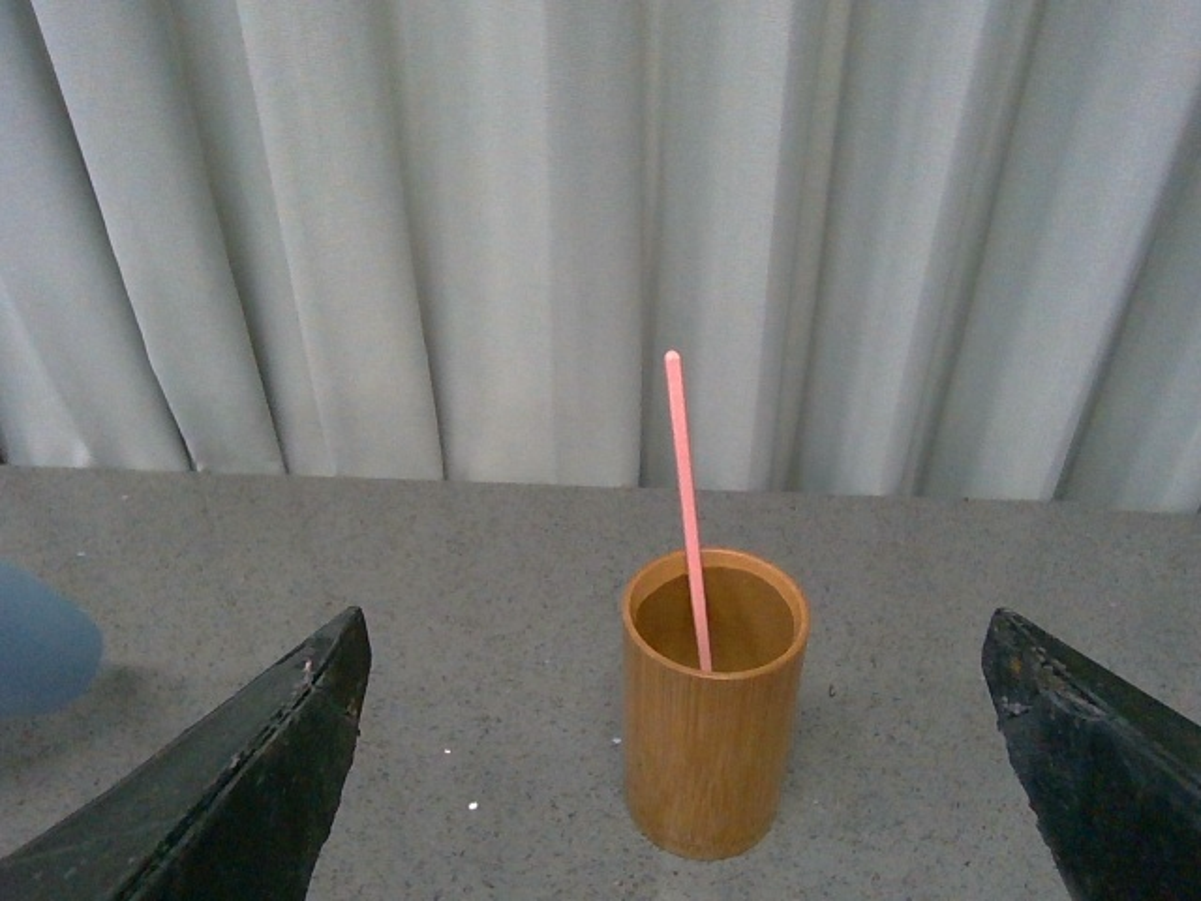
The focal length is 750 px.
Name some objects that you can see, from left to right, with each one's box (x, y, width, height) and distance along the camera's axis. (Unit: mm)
white curtain: [0, 0, 1201, 511], 532 mm
brown cup: [623, 548, 186, 312], 317 mm
pink straw: [664, 349, 47, 323], 346 mm

